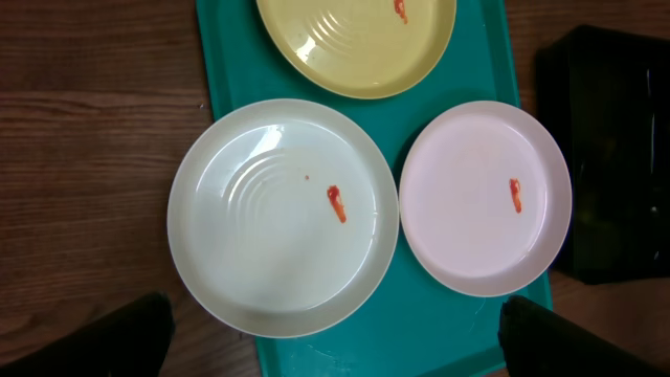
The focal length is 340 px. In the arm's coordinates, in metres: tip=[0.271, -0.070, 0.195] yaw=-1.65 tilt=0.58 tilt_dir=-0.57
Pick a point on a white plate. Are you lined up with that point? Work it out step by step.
White plate: pixel (283, 216)
Where the gripper would land: (265, 241)
Error right in the picture ≈ 0.013 m
Error up in the picture ≈ 0.020 m
Picture right, in the arm's axes = (cos(yaw), sin(yaw)) = (cos(-1.65), sin(-1.65)) = (-0.079, -0.997)
Picture up, in the arm's axes = (-sin(yaw), cos(yaw)) = (0.997, -0.079)
Move = error right × picture right + error up × picture up = 0.013 × (-0.079, -0.997) + 0.020 × (0.997, -0.079) = (0.019, -0.015) m
Target = tip + move = (0.271, -0.070) + (0.019, -0.015) = (0.290, -0.085) m
Distance to move = √(0.019² + (-0.015)²) = 0.024 m
Lined up (within 0.02 m)? 0.024 ≥ 0.02, so no
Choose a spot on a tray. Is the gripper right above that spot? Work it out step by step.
Tray: pixel (225, 63)
Where the gripper would land: (265, 241)
Error right in the picture ≈ -0.035 m
Error up in the picture ≈ 0.147 m
Picture right, in the arm's axes = (cos(yaw), sin(yaw)) = (cos(-1.65), sin(-1.65)) = (-0.079, -0.997)
Picture up, in the arm's axes = (-sin(yaw), cos(yaw)) = (0.997, -0.079)
Move = error right × picture right + error up × picture up = -0.035 × (-0.079, -0.997) + 0.147 × (0.997, -0.079) = (0.149, 0.023) m
Target = tip + move = (0.271, -0.070) + (0.149, 0.023) = (0.420, -0.047) m
Distance to move = √(0.149² + 0.023²) = 0.151 m
Lined up (within 0.02 m)? 0.151 ≥ 0.02, so no
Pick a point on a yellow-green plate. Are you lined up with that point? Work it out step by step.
Yellow-green plate: pixel (356, 47)
Where the gripper would land: (265, 241)
Error right in the picture ≈ 0.078 m
Error up in the picture ≈ 0.172 m
Picture right, in the arm's axes = (cos(yaw), sin(yaw)) = (cos(-1.65), sin(-1.65)) = (-0.079, -0.997)
Picture up, in the arm's axes = (-sin(yaw), cos(yaw)) = (0.997, -0.079)
Move = error right × picture right + error up × picture up = 0.078 × (-0.079, -0.997) + 0.172 × (0.997, -0.079) = (0.165, -0.091) m
Target = tip + move = (0.271, -0.070) + (0.165, -0.091) = (0.436, -0.161) m
Distance to move = √(0.165² + (-0.091)²) = 0.188 m
Lined up (within 0.02 m)? 0.188 ≥ 0.02, so no
